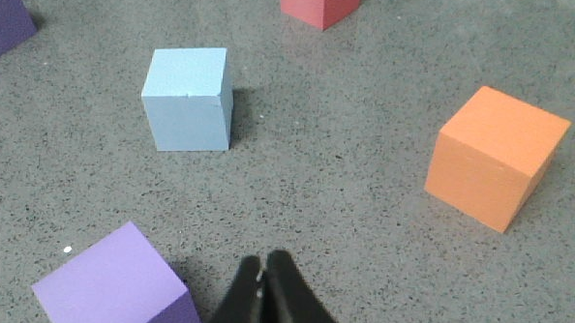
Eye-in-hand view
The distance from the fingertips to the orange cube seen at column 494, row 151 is 22.9 centimeters.
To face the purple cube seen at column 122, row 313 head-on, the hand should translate 7.4 centimeters to the left and 8.6 centimeters down.
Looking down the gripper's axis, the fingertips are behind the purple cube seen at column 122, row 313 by 10.0 centimeters.
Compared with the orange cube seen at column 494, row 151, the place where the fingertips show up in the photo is lower.
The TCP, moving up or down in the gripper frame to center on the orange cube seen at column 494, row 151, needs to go 2.8 centimeters down.
